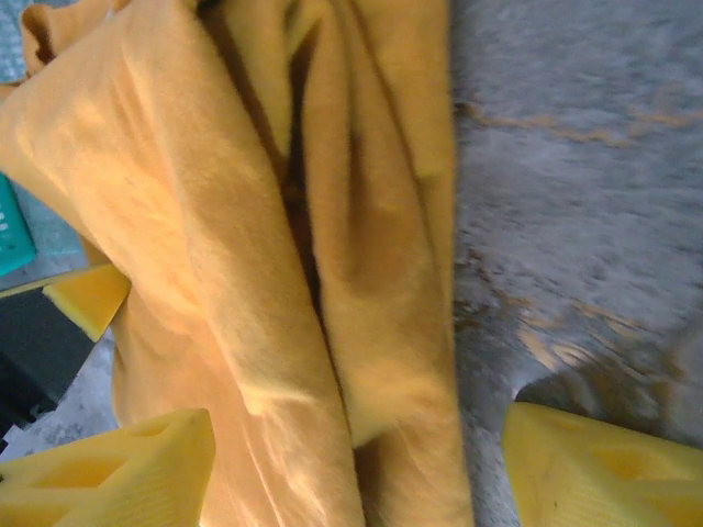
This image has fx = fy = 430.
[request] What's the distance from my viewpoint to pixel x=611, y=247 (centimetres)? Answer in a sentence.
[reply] Pixel x=611, y=247 sits 6.9 centimetres from the camera.
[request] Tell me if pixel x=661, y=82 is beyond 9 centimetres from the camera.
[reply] nope
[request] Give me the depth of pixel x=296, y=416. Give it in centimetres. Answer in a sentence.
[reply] The z-distance from the camera to pixel x=296, y=416 is 8.7 centimetres.
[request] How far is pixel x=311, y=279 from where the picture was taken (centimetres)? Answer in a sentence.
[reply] Measured from the camera, pixel x=311, y=279 is 8.7 centimetres away.
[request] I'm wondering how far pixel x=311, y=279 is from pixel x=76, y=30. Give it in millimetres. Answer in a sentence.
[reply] The distance separating pixel x=76, y=30 and pixel x=311, y=279 is roughly 175 millimetres.
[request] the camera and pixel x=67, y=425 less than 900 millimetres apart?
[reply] yep
